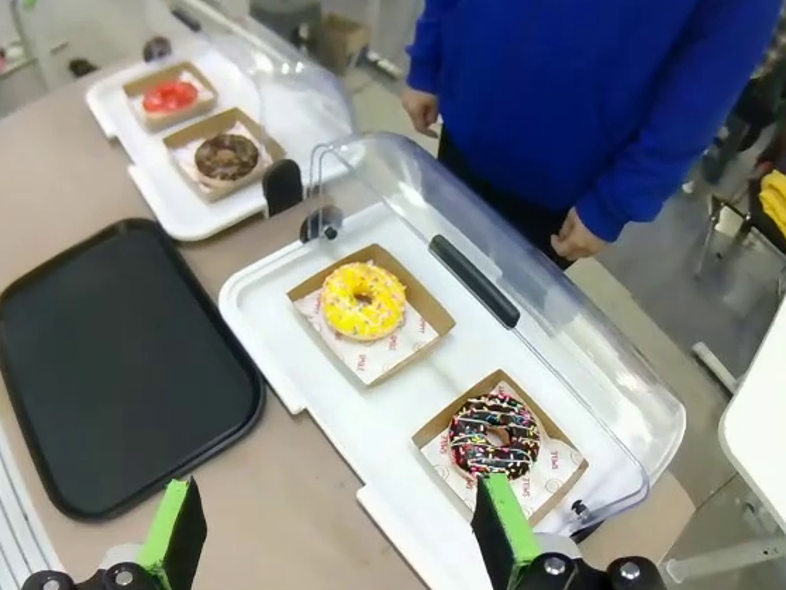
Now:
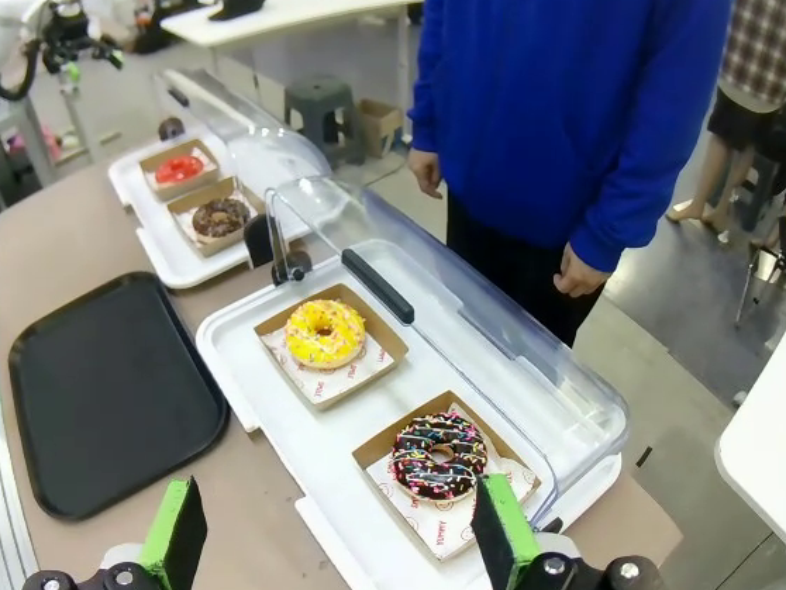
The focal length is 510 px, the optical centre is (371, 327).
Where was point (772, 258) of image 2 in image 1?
[738, 217]
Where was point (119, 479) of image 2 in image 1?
[147, 470]
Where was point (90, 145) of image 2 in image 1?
[39, 56]
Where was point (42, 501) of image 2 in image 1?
[58, 500]
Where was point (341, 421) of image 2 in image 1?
[389, 399]
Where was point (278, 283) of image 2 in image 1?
[306, 240]
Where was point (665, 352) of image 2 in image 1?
[628, 297]
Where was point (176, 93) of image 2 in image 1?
[183, 15]
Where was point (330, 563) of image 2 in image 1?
[393, 550]
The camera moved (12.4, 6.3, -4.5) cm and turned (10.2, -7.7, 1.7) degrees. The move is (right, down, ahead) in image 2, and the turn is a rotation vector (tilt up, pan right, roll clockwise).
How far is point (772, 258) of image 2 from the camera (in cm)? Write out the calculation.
Same point in image 1: (738, 217)
Lens distortion: too large to triangulate
Depth ≈ 200.1 cm
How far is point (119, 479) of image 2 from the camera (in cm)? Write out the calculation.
Same point in image 1: (147, 470)
Lens distortion: too large to triangulate
Depth ≈ 50.5 cm
